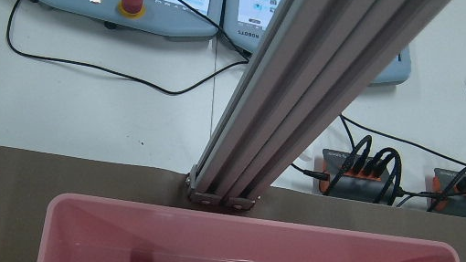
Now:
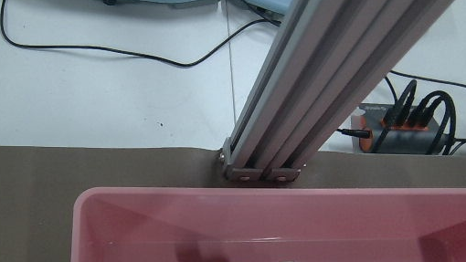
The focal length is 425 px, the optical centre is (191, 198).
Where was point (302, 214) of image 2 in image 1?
[248, 240]
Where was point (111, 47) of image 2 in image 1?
[105, 67]
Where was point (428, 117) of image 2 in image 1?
[382, 169]
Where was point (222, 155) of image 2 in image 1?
[188, 179]
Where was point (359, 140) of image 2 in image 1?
[319, 181]
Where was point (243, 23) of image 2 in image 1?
[229, 62]
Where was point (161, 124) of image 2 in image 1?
[142, 143]
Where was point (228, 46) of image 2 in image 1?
[213, 80]
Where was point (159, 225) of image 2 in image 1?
[122, 234]
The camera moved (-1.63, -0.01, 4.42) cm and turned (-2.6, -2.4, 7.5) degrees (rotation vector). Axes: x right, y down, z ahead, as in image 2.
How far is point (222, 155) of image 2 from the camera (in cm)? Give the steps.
In image 1: (188, 179)
Lens distortion: small
With the camera's turn undone = (188, 179) rotated by (2.6, 2.4, -7.5) degrees = (202, 159)
Disparity in x = 202 − 222 = -20 px
Pixels from centre = 202 − 191 = 11 px
Depth = (focal length × move right − pixels from centre × move ahead) ÷ disparity = (425 × (-1.63) − 11 × 4.42) ÷ (-20) = (-692.75 − 48.62) ÷ (-20) = -741.37 ÷ (-20) = 37.1 cm
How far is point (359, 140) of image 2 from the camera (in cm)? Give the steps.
In image 1: (319, 181)
Lens distortion: small
With the camera's turn undone = (319, 181) rotated by (2.6, 2.4, -7.5) degrees = (334, 143)
Disparity in x = 334 − 359 = -25 px
Pixels from centre = 334 − 191 = 143 px
Depth = (focal length × move right − pixels from centre × move ahead) ÷ disparity = (425 × (-1.63) − 143 × 4.42) ÷ (-25) = (-692.75 − 632.06) ÷ (-25) = -1324.81 ÷ (-25) = 53.0 cm
